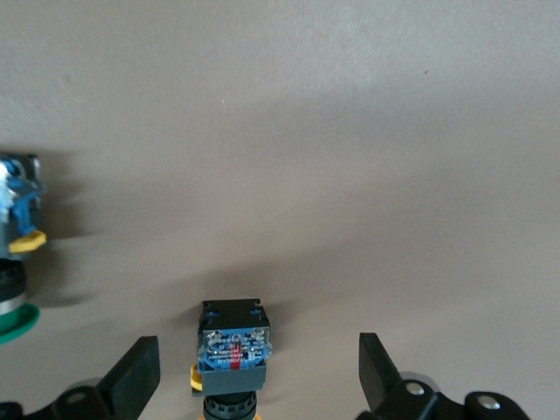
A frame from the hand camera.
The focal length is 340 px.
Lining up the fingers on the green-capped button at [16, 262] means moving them 0.10m left and 0.04m up.
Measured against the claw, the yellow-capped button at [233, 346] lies left.
